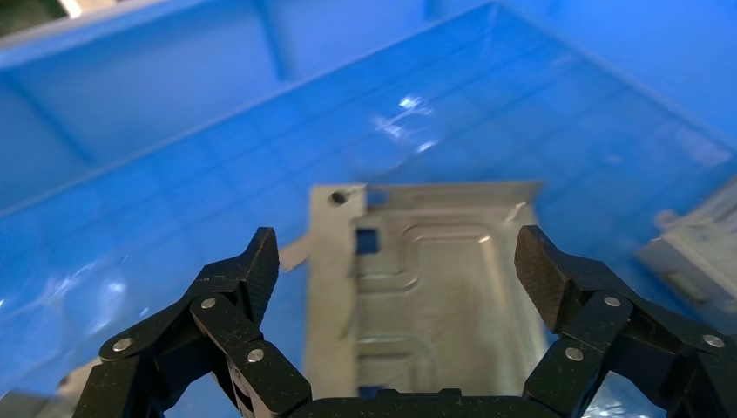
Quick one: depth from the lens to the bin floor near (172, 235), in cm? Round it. 32
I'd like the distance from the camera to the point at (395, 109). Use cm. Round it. 40
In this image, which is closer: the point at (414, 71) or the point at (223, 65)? point at (223, 65)
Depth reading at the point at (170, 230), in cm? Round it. 32
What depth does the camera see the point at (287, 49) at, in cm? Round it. 39
